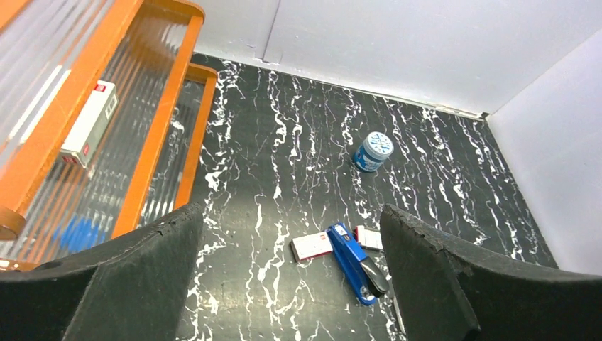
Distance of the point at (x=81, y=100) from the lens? Approximately 10.0 in
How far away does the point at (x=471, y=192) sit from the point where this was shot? Approximately 31.0 in
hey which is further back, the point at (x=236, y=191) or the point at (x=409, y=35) The point at (x=409, y=35)
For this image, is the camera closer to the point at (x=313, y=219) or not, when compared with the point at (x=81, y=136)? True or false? False
